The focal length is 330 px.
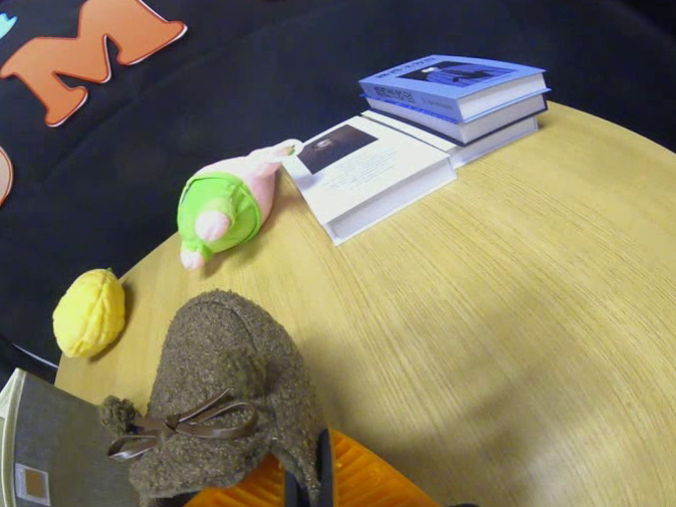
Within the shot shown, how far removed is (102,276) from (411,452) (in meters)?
0.553

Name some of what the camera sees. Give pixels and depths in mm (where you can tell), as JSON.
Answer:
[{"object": "yellow knitted ball", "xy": [87, 312], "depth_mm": 407}, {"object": "brown fuzzy shoe", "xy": [226, 374]}, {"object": "grey storage box", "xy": [60, 485]}, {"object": "white book", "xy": [367, 174], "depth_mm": 378}, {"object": "wooden table", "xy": [562, 324], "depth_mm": 197}]

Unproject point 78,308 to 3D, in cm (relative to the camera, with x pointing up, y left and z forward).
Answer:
(-8.6, 41.5, 40.4)

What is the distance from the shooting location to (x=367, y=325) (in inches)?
10.80

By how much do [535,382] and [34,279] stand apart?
1060mm

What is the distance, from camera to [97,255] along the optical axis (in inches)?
26.25

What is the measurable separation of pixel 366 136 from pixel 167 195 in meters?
0.462

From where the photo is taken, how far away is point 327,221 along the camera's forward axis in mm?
341

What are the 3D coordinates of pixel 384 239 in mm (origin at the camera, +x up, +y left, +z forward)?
(17, -48, 342)

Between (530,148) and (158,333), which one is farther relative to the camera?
(158,333)

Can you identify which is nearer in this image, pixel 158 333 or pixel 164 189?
pixel 158 333

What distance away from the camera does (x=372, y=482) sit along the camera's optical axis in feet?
0.282

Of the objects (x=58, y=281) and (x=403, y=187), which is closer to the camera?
(x=403, y=187)

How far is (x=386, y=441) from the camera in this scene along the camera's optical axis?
0.192 metres

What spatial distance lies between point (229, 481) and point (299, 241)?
334 millimetres

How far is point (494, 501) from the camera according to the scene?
0.129m

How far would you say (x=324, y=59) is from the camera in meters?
0.584

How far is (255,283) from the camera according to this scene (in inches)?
14.96
